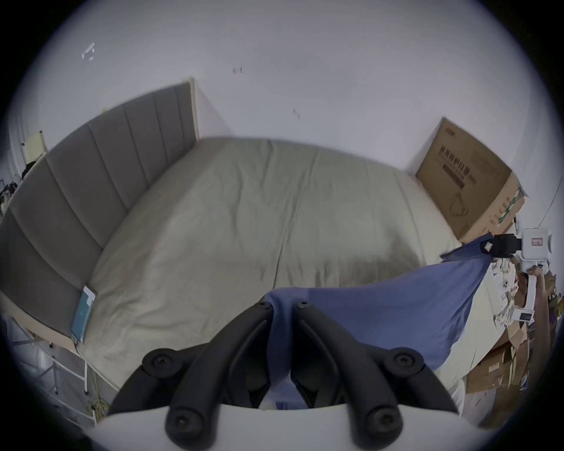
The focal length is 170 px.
So how far away from us is the surface at (379, 275) in this picture?
=> Around 38.7 cm
checking depth order, the surface at (373, 140) or the surface at (275, 229) nearer the camera?
=> The surface at (275, 229)
Looking at this photo, what's the depth of the surface at (199, 324)?
=> Around 27.2 cm
